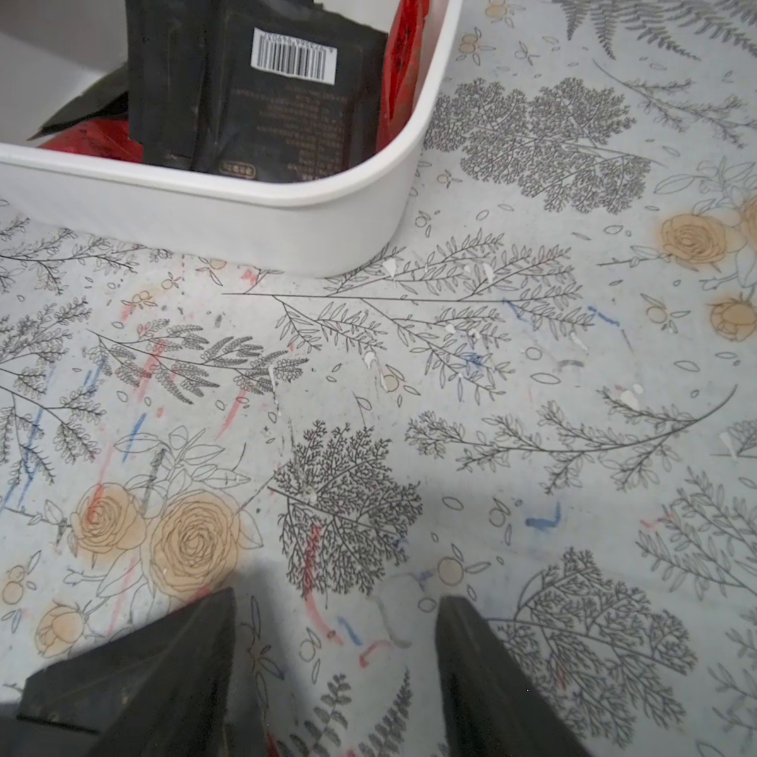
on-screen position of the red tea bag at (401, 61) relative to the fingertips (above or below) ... above
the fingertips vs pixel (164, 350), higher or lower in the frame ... lower
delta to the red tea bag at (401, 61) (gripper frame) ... 2.7 cm to the right, 12.0 cm up, 15.8 cm forward
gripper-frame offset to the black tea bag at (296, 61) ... 1.8 cm to the left, 12.0 cm up, 15.5 cm forward
